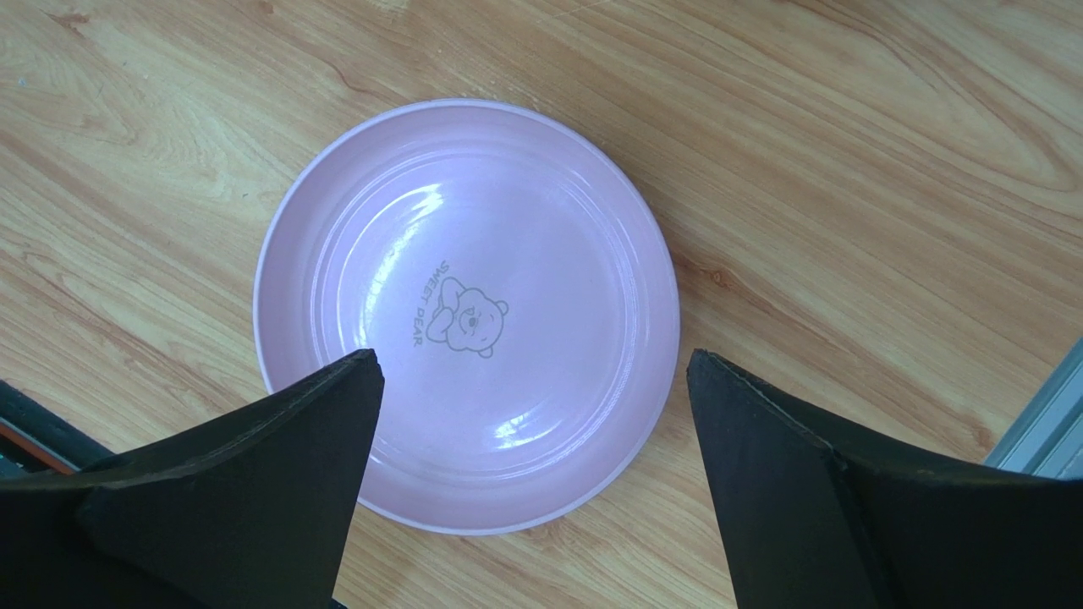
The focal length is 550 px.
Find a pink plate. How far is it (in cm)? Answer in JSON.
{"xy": [470, 216], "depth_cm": 26.3}
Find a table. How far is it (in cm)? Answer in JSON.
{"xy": [826, 153], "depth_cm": 24.5}
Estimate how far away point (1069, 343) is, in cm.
23.9
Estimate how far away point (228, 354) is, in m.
0.295
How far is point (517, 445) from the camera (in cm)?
27.0
